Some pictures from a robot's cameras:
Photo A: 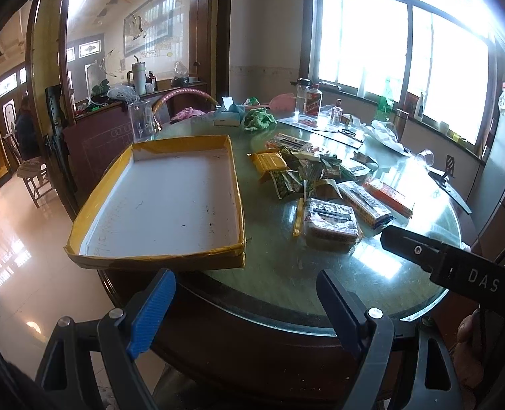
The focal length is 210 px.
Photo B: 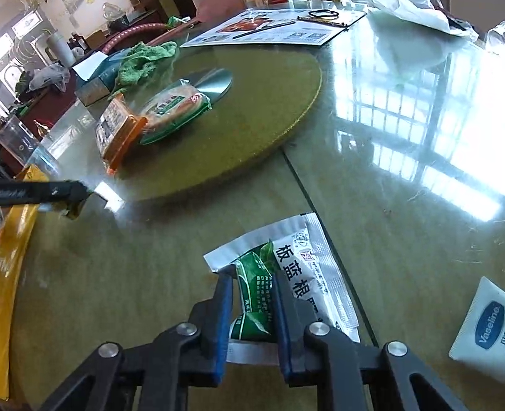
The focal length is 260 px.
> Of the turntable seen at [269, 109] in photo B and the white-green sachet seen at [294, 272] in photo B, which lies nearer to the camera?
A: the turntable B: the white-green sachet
B
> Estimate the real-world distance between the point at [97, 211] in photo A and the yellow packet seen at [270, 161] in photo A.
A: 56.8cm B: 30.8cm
B
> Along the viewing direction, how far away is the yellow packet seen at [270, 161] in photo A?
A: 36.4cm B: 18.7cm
A
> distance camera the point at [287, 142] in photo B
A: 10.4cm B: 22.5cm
B
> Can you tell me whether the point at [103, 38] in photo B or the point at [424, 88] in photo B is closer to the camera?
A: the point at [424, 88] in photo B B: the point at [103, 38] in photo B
A
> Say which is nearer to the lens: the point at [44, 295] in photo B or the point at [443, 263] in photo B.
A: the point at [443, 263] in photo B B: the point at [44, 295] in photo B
A
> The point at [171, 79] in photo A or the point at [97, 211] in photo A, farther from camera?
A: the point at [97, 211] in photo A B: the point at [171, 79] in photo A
B
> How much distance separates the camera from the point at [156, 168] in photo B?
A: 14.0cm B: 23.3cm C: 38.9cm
B
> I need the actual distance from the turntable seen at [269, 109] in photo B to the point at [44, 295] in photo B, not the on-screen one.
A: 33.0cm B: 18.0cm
A
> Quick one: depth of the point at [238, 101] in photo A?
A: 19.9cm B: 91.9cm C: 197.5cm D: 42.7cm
C
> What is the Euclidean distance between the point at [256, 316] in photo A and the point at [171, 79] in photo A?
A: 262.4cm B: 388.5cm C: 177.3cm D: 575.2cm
C
